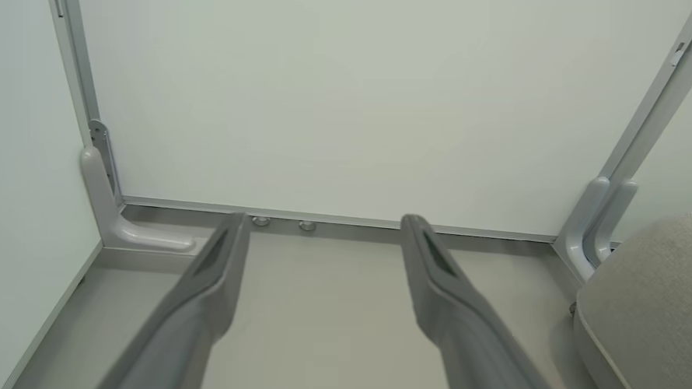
Now determine: the point at (22, 329) or the point at (94, 64), which is farther from the camera?

Of the point at (22, 329) and the point at (94, 64), the one with the larger depth is the point at (94, 64).

Which of the point at (118, 332) and the point at (16, 306) is at the front, depth-wise?

Of the point at (118, 332) and the point at (16, 306), the lower depth value goes to the point at (16, 306).

camera to the point at (142, 114) distance pls

The point at (142, 114) has a depth from the camera of 63.6 cm.

What distance is the point at (307, 377) from the camera at?

Measured from the camera, the point at (307, 377) is 57.4 cm away.

What's the z-distance of the point at (85, 373) from the camera?

Along the camera's viewing axis, the point at (85, 373) is 51.3 cm out.

